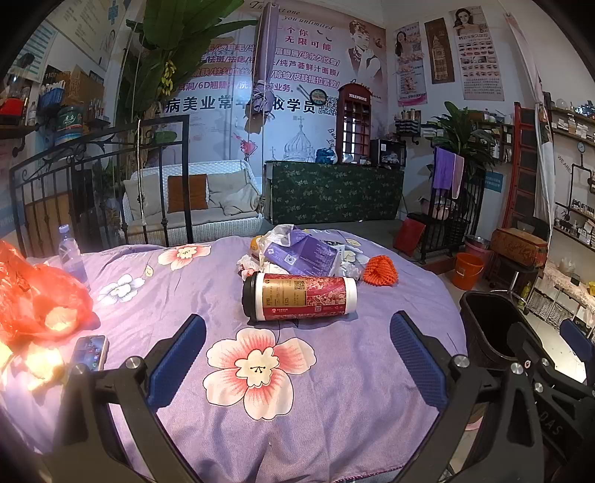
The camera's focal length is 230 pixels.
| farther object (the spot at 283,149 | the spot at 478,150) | The spot at 283,149. |
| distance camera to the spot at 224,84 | 221 centimetres. |
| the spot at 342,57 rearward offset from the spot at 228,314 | 208 centimetres. |
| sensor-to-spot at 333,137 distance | 293 centimetres. |
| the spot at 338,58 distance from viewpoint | 246 centimetres. |
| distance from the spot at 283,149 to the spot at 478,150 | 239 centimetres. |
